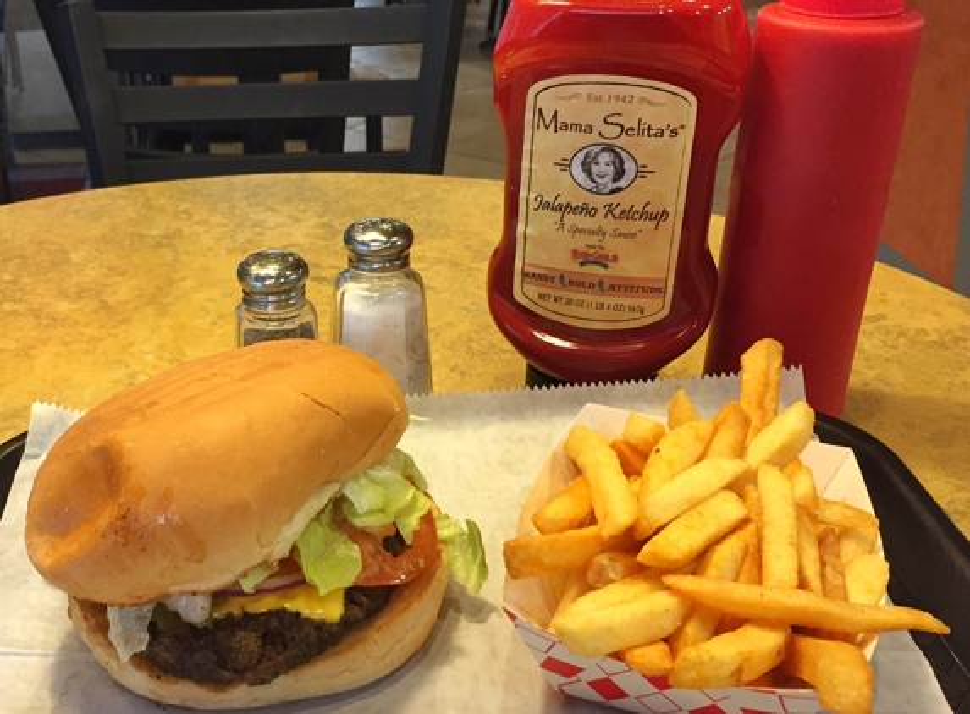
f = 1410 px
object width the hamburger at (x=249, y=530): 13cm
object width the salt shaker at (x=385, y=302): 3cm
